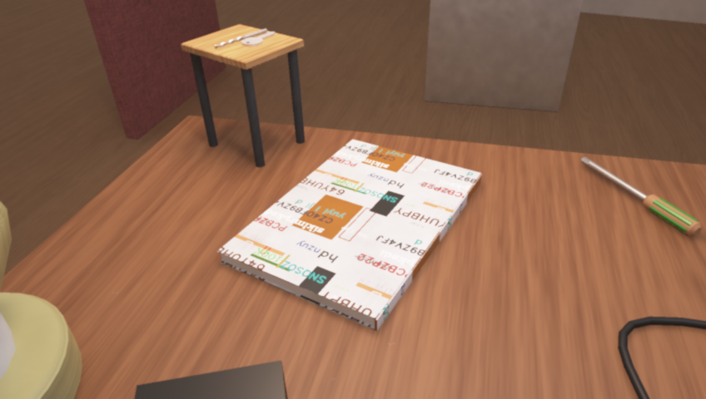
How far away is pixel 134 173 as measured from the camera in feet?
1.832

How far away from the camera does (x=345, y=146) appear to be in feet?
1.869

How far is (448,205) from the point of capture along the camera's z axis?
18.67 inches

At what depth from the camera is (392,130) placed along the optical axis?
1.929 metres

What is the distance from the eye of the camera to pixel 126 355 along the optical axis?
0.360 meters

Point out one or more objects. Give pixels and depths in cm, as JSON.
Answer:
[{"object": "book", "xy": [355, 230], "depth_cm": 44.7}, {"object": "screwdriver", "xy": [654, 204], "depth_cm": 47.0}, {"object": "key", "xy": [256, 40], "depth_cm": 53.0}]

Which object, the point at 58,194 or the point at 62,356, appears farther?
the point at 58,194

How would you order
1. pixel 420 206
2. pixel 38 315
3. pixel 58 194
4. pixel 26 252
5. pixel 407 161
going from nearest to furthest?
pixel 38 315
pixel 420 206
pixel 407 161
pixel 26 252
pixel 58 194

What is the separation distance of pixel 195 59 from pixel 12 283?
0.271 meters

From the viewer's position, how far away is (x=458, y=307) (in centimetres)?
38.9

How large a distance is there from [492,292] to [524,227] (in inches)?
3.63

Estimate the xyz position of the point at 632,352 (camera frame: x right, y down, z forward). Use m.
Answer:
(0.189, 0.104, 0.351)

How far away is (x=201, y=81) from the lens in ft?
1.828

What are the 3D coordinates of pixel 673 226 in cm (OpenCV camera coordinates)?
(28.4, 2.4, 45.9)

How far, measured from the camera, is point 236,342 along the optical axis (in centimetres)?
36.6

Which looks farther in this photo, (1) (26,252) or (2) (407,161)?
(1) (26,252)

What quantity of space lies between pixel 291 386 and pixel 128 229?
0.238 meters

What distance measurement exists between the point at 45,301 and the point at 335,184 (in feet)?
0.857
